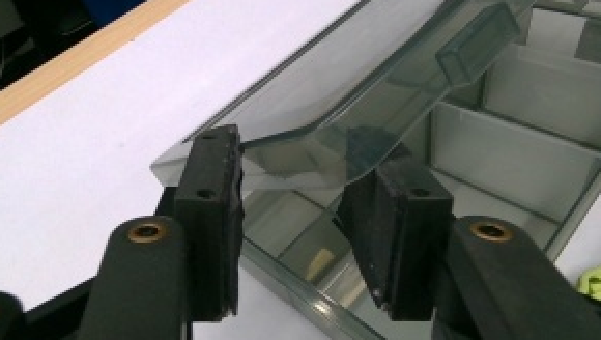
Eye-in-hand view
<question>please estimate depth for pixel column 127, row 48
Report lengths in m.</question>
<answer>0.360 metres</answer>
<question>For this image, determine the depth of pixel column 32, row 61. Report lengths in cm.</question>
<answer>171.9 centimetres</answer>
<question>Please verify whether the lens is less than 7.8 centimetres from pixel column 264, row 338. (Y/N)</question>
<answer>N</answer>
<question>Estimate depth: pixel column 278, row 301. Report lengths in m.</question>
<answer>0.189 metres</answer>
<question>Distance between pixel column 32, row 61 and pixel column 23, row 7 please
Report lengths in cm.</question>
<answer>88.9 centimetres</answer>
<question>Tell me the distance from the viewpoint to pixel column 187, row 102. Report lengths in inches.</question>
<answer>11.6 inches</answer>
